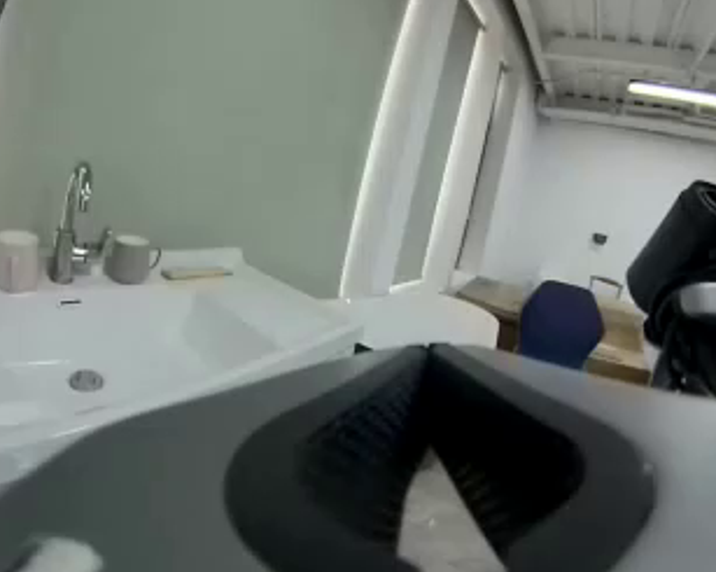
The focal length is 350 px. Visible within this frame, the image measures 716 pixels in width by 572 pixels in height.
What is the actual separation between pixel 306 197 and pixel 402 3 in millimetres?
1167

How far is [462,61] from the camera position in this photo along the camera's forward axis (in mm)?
2160

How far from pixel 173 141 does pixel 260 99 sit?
1.126 feet

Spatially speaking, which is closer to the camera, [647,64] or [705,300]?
[705,300]

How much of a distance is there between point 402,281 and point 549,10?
2.653 metres

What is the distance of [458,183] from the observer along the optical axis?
2.544m

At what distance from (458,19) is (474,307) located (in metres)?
1.965

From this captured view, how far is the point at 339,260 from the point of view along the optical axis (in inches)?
72.06

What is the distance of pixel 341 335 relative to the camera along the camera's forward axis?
77.1cm

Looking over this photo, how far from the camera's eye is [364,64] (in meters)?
1.413

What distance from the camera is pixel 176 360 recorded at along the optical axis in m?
0.646

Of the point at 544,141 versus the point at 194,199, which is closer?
the point at 194,199

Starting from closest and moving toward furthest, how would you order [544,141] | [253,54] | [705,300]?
[705,300]
[253,54]
[544,141]

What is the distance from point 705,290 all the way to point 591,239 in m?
4.699

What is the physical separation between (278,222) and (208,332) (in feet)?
2.381

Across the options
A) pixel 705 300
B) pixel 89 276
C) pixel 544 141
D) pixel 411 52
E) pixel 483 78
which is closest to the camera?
pixel 705 300

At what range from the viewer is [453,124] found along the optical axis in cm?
238.8

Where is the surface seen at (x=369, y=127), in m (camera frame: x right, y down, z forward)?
(0.044, -0.784, 1.630)

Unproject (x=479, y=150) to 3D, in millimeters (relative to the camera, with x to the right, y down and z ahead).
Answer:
(926, -1012, 2435)

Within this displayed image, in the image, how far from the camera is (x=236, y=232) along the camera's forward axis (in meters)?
1.233

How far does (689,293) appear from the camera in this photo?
0.187 metres

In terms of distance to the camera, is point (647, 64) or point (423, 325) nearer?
point (423, 325)

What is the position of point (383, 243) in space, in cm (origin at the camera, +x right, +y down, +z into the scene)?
(12.7, -20.8, 177.5)
